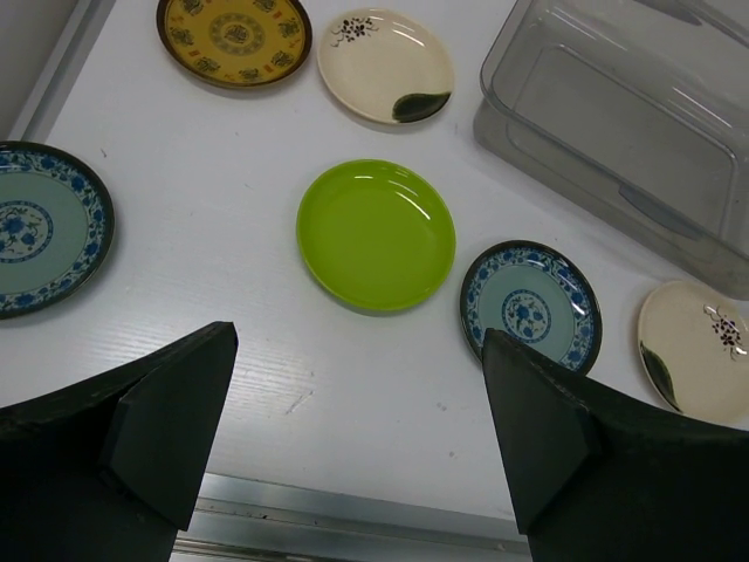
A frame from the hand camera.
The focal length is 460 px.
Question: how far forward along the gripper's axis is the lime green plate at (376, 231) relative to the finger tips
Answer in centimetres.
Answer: 23.5 cm

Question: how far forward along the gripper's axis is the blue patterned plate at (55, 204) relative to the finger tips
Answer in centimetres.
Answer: 20.5 cm

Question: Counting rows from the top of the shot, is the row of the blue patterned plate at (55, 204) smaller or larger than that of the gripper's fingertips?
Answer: smaller

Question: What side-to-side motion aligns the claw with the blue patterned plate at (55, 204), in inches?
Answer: 10.2 in left

